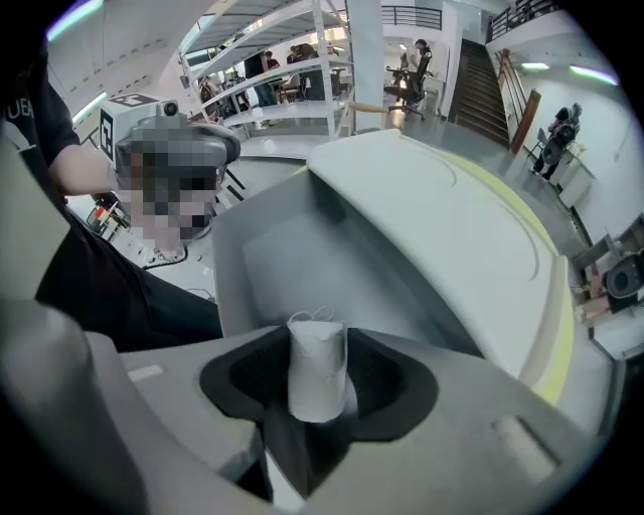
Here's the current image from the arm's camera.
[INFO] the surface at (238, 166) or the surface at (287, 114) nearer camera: the surface at (287, 114)
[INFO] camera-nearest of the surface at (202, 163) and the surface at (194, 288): the surface at (202, 163)
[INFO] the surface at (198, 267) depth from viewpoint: 118.9 centimeters
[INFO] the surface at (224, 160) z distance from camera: 11.9 centimeters
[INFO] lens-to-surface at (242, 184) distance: 163.4 centimeters
